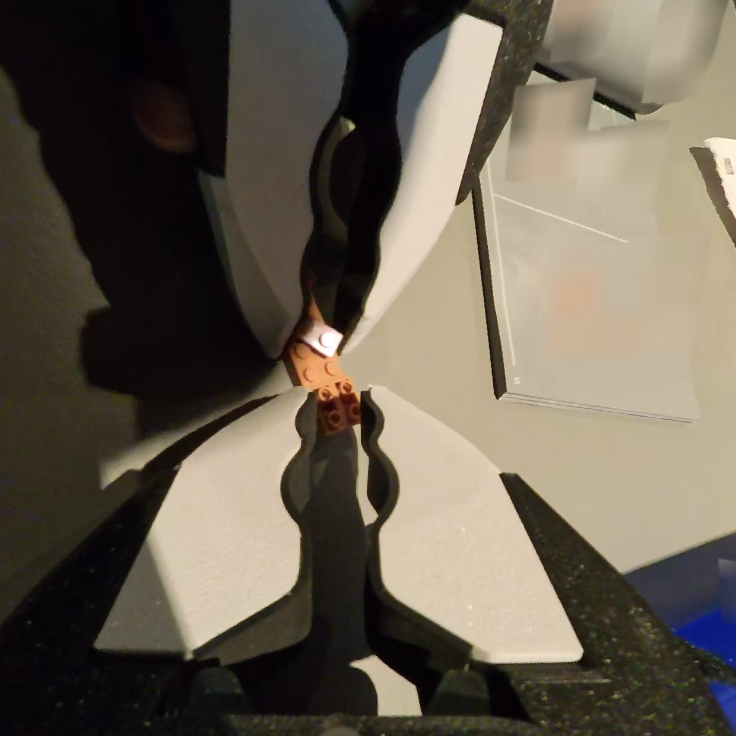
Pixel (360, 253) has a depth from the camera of 5.8 inches.
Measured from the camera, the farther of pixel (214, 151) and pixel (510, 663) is pixel (214, 151).
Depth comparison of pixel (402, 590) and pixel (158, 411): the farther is pixel (158, 411).
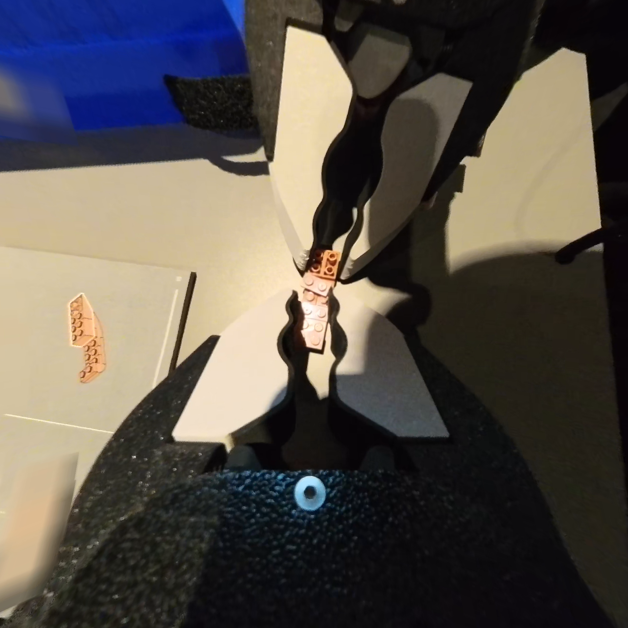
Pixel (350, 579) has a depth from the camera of 1.6 inches.
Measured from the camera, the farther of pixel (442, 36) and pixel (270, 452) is pixel (270, 452).
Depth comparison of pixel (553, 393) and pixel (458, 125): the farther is pixel (553, 393).
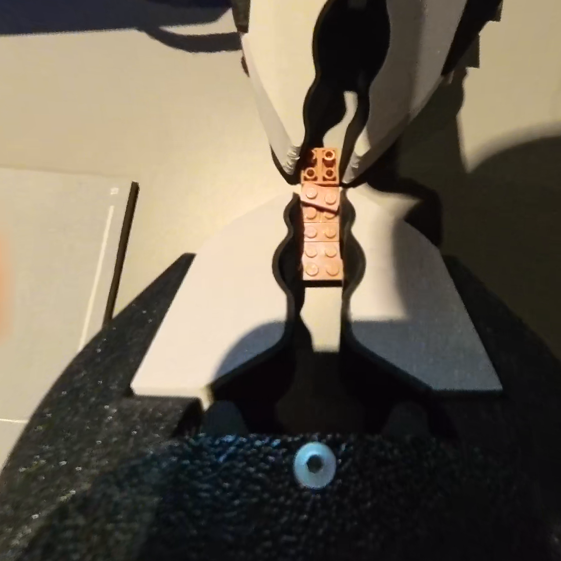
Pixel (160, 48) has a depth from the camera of 6.3 inches.
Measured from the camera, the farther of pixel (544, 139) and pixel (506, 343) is pixel (544, 139).
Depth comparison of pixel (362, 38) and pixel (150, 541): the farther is pixel (362, 38).
